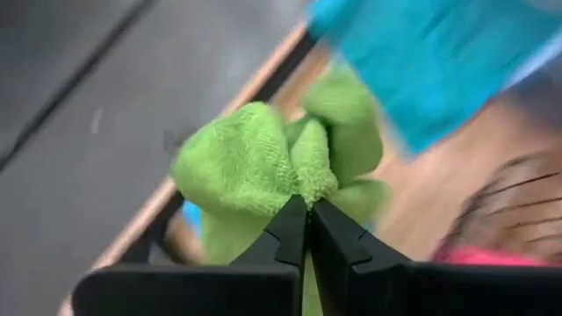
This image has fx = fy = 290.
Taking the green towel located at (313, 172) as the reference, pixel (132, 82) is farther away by 5 ft.
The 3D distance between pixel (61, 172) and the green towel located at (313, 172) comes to 6 ft.
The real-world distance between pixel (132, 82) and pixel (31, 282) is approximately 4 ft.
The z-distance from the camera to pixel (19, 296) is 5 ft.
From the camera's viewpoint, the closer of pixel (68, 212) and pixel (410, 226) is pixel (410, 226).
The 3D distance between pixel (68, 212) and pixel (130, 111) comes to 2 ft.
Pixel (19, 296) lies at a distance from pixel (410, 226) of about 6 ft.
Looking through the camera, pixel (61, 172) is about 5 ft away.
